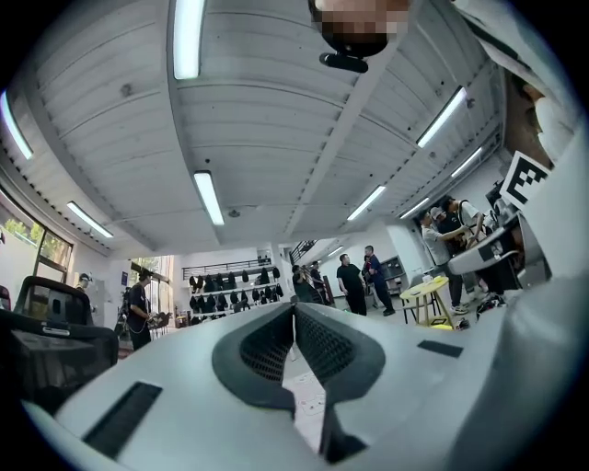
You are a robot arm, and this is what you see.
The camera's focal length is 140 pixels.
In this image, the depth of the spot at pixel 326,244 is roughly 4.88 metres.
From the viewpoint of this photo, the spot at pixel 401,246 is 3.94 metres away.
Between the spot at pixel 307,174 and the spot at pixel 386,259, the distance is 3.88 metres.
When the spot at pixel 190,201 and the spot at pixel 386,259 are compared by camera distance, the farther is the spot at pixel 386,259.
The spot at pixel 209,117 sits 1.10 metres from the camera.
